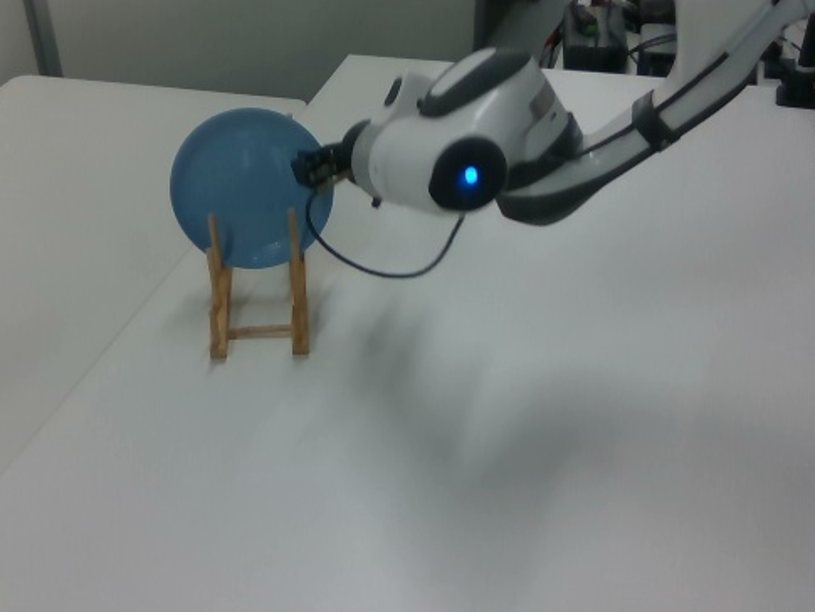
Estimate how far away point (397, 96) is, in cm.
100.9
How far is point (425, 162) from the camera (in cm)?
89.5
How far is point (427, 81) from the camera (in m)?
1.021
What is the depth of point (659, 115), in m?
0.919
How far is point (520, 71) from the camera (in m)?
0.921
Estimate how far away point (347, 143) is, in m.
1.071
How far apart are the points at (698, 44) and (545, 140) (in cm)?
14.9
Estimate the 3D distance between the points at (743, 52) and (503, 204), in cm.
24.8
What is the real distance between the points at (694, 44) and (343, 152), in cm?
35.7
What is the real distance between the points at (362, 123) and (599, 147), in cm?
24.8
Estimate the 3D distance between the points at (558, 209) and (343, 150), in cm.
23.6
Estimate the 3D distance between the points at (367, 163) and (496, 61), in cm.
15.6
